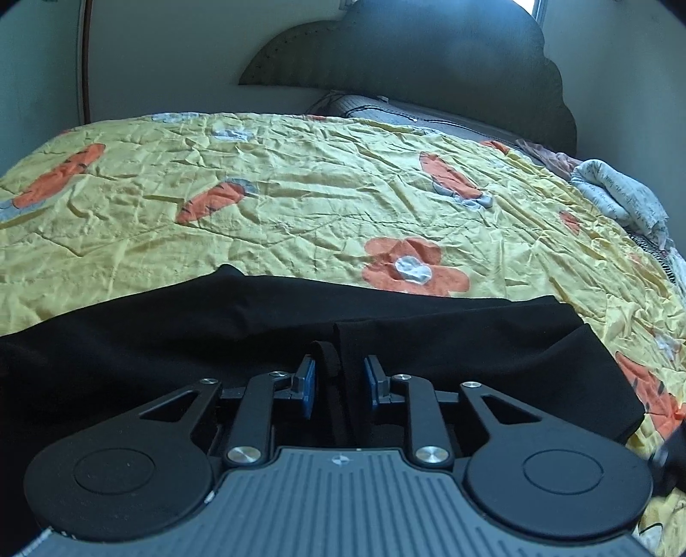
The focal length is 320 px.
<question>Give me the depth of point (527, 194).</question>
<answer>19.7in</answer>
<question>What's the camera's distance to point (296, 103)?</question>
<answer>46.4in</answer>
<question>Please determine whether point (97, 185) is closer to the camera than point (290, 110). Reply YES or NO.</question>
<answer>YES</answer>
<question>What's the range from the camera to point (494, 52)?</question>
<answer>43.5in</answer>
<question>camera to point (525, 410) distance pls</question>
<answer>2.9in</answer>
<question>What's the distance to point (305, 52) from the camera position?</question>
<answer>40.4in</answer>
